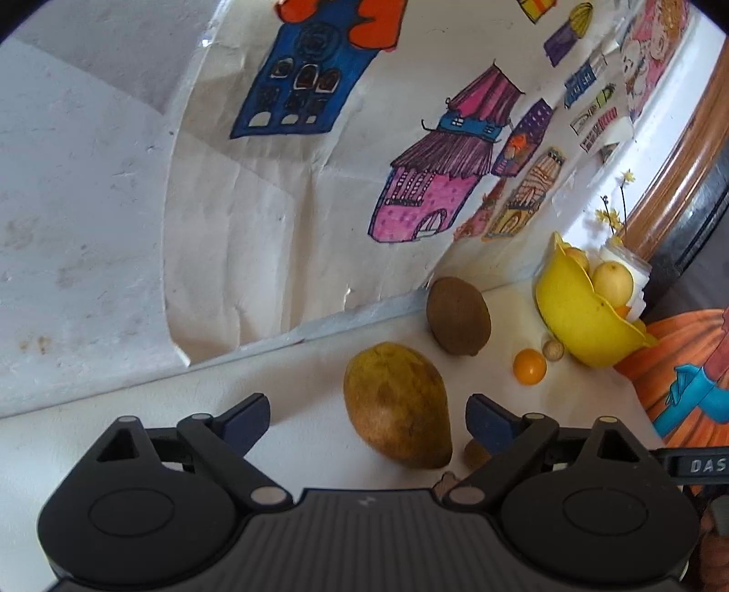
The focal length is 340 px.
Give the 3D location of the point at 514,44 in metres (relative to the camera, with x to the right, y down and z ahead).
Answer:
(0.067, -0.124, 0.105)

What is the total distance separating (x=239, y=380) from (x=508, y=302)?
35.2 cm

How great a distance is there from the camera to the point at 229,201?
0.323 feet

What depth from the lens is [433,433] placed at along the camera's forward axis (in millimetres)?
155

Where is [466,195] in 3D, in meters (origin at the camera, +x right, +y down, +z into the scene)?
(0.061, -0.074, 0.192)

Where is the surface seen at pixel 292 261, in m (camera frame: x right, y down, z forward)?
(-0.030, -0.022, 0.131)

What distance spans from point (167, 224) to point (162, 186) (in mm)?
12

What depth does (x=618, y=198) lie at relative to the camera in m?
0.41

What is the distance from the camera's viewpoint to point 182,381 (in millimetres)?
146

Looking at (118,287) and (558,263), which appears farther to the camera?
(558,263)

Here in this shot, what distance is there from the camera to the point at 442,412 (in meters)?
0.16

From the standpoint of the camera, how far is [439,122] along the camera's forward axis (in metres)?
0.13

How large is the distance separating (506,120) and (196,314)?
0.18 meters

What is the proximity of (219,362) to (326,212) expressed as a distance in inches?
3.74

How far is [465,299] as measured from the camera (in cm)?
25.3

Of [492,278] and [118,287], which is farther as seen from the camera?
[492,278]

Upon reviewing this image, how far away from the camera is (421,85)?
0.11 m

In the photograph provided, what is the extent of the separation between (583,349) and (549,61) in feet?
1.18

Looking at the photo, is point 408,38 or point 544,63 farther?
point 544,63

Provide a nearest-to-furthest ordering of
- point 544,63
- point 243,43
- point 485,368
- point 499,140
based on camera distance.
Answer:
point 243,43 → point 544,63 → point 499,140 → point 485,368

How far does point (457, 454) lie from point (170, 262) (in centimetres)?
19.3

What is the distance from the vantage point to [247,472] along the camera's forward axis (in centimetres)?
6.7

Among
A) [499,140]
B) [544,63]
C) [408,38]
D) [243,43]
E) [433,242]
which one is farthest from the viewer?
[433,242]
